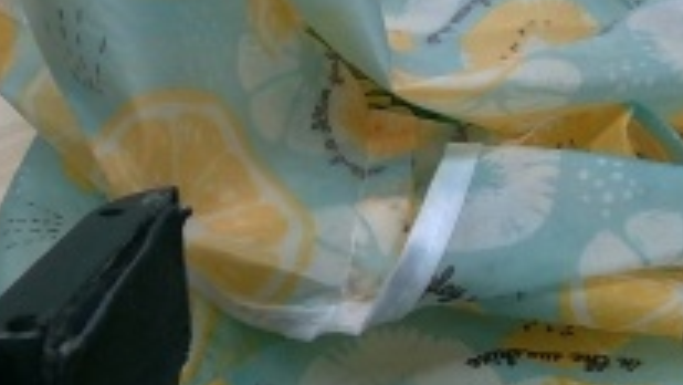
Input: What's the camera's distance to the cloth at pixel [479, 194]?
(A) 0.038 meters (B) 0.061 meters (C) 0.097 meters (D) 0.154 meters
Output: (D) 0.154 meters
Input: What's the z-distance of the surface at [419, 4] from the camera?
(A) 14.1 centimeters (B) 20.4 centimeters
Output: (B) 20.4 centimeters
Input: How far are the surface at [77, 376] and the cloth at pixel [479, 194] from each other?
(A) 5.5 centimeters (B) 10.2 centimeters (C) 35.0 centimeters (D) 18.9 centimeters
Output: (B) 10.2 centimeters
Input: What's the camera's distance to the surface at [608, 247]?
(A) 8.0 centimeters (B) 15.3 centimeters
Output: (B) 15.3 centimeters
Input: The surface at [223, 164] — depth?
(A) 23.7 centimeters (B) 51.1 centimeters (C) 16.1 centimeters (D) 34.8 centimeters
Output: (C) 16.1 centimeters
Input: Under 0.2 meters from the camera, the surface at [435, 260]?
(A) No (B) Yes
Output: (B) Yes
